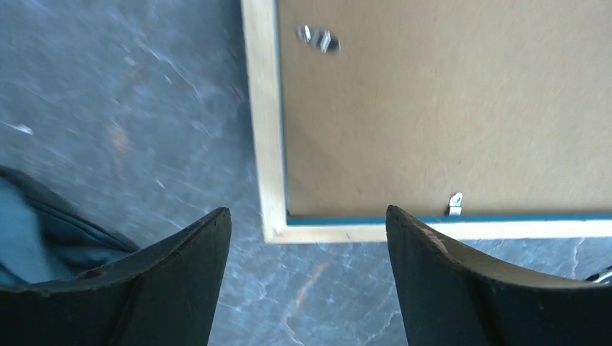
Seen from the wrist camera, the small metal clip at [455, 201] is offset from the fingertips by 0.100 m to the right.
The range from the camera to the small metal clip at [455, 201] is 0.210 m.
